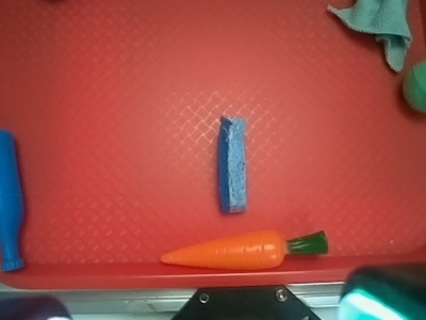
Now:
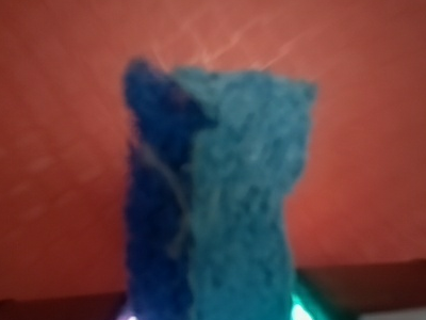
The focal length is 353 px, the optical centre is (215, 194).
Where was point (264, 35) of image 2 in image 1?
[217, 110]
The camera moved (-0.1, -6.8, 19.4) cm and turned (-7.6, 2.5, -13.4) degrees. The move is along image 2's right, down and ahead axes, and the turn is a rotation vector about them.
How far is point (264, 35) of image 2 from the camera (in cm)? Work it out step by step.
Same point in image 1: (217, 110)
Lens distortion: small
With the camera's turn undone = (217, 110) rotated by (7.6, -2.5, 13.4) degrees = (227, 60)
Shift in x = 227 - 264 = -37 px
Pixels from centre = 227 - 215 = 12 px
Depth = (focal length · move right - pixels from centre · move ahead) / shift = (353 · (-0.1) - 12 · 19.4) / (-37) = (-35.3 - 232.8) / (-37) = -268.1 / (-37) = 7.2 cm
